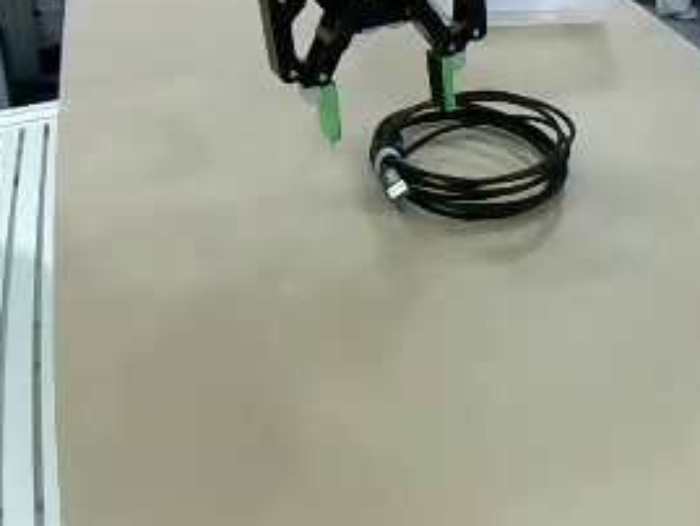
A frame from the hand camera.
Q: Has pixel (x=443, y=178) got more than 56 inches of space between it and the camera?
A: no
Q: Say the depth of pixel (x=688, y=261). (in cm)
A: 56.7
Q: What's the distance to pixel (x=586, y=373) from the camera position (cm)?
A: 48.5
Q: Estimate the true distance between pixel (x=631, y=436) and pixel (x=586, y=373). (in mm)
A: 50
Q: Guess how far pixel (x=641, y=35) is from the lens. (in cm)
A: 88.8
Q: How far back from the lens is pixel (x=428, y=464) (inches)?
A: 17.2
